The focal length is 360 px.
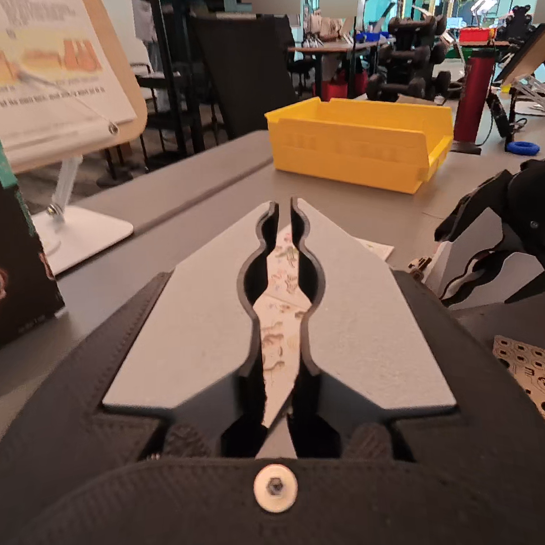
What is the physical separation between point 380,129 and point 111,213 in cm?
42.4

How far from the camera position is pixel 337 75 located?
4.509 m

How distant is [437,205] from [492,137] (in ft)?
1.956

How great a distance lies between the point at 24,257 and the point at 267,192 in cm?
36.3

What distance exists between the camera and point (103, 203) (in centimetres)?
57.9

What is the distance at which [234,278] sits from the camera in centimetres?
9.4

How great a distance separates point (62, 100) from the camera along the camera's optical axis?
14.70 inches

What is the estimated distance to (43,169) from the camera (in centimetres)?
295.5

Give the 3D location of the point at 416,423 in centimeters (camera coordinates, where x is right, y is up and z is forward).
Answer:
(2.5, -2.5, 6.4)

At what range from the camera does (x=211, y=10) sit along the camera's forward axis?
224.2cm

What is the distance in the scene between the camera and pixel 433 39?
1039 mm

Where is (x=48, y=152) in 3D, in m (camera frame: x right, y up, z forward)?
(-0.219, 0.121, 0.354)

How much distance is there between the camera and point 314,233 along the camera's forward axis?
11.0 centimetres

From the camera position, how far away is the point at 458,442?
61 mm

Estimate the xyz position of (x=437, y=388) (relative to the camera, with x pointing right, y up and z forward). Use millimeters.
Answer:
(31, -21, 69)
